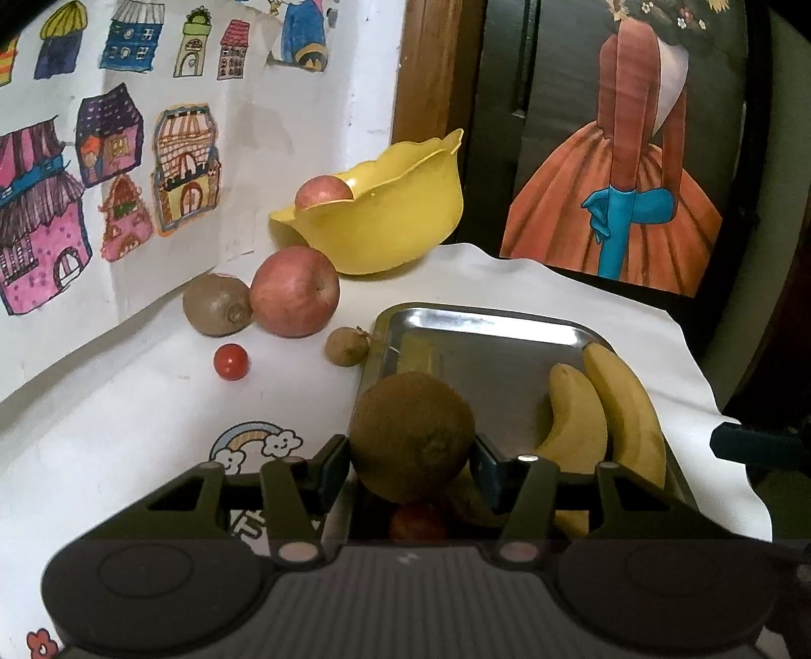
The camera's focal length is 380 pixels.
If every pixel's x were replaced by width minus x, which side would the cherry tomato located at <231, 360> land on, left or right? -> right
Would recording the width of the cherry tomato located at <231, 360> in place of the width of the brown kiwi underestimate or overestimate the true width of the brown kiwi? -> underestimate
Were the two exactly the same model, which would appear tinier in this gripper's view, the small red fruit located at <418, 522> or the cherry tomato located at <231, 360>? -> the cherry tomato
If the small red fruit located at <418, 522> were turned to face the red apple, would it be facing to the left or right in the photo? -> left
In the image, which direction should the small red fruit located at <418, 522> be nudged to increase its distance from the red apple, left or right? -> right
